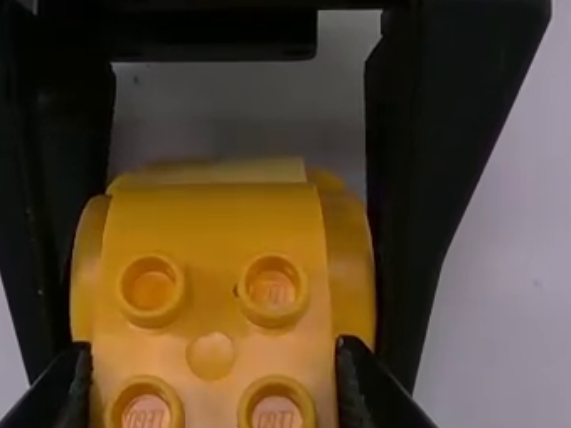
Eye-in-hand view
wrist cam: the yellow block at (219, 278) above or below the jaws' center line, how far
up by 0.6 inches

